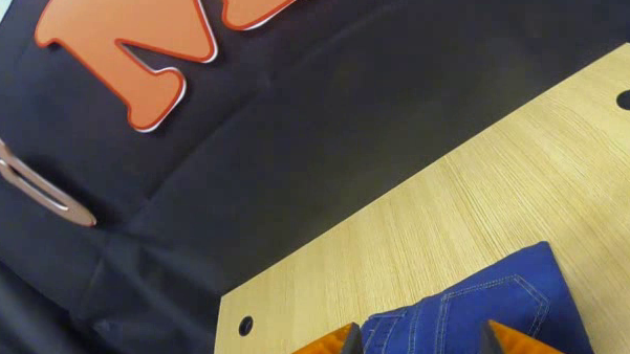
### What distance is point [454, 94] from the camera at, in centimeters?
roughly 46.4 centimeters

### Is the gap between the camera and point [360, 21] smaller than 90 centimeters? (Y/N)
Y

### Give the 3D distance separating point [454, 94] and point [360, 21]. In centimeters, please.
roughly 20.0 centimeters

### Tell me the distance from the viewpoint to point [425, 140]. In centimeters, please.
roughly 52.4 centimeters

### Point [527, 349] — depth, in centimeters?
roughly 9.3 centimeters

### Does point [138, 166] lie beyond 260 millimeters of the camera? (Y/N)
Y

